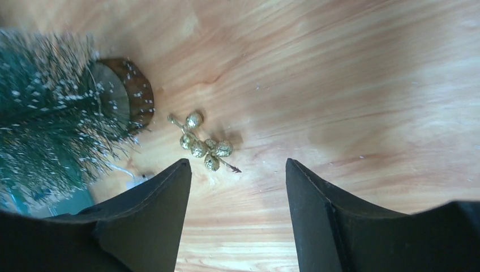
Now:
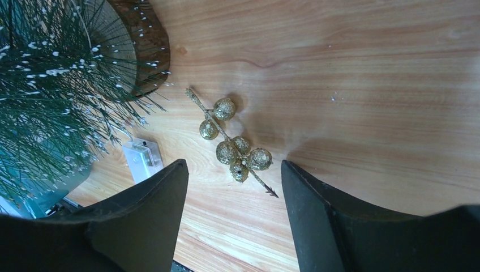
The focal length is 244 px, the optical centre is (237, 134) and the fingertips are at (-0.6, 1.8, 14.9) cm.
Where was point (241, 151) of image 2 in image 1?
[210, 147]
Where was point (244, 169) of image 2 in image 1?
[214, 160]
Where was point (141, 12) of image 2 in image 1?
[130, 68]
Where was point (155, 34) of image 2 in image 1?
[141, 82]
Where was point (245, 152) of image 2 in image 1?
[213, 147]
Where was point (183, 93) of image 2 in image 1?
[166, 121]
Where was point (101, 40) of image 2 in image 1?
[104, 93]
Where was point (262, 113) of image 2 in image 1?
[220, 115]
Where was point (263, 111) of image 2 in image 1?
[220, 114]
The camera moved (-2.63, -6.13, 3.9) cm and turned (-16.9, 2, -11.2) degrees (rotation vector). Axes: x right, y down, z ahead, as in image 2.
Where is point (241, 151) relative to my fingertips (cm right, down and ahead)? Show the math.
In image 1: (210, 147)
Lens distortion: small
Corrected for the turn = (210, 147) rotated by (16.9, -2, 11.2) degrees = (205, 68)
Parallax in y = 68 - 151 = -83 px
Pixels from centre = 68 - 134 = -66 px
Depth = (focal length * move down - pixels from centre * move ahead) / parallax = (244 * (-6.13) - (-66) * 3.9) / (-83) = (-1495.72 - (-257.4)) / (-83) = -1238.32 / (-83) = 14.9 cm
Right of the camera = (x - centre x) * depth / focal length = (241 - 237) * 14.9 / 244 = 0.2 cm
Down from the camera = (y - centre y) * depth / focal length = (151 - 134) * 14.9 / 244 = 1.0 cm
Offset = (right, down, depth) - fingertips = (0.2, 1.0, 14.9) - (-0.6, 1.8, 14.9) = (0.8, -0.8, 0.0) cm
If I closed now, would that point be between the fingertips? maybe
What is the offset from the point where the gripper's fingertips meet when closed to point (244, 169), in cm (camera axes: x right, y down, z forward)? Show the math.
In image 1: (214, 160)
Lens distortion: small
Corrected for the turn = (214, 160) rotated by (16.9, -2, 11.2) degrees = (207, 82)
Parallax in y = 82 - 169 = -87 px
Pixels from centre = 82 - 134 = -52 px
Depth = (focal length * move down - pixels from centre * move ahead) / parallax = (244 * (-6.13) - (-52) * 3.9) / (-87) = (-1495.72 - (-202.8)) / (-87) = -1292.92 / (-87) = 14.9 cm
Right of the camera = (x - centre x) * depth / focal length = (244 - 237) * 14.9 / 244 = 0.4 cm
Down from the camera = (y - centre y) * depth / focal length = (169 - 134) * 14.9 / 244 = 2.1 cm
Offset = (right, down, depth) - fingertips = (0.4, 2.1, 14.9) - (-0.6, 1.8, 14.9) = (1.0, 0.3, 0.0) cm
If I closed now, would that point be between the fingertips? yes
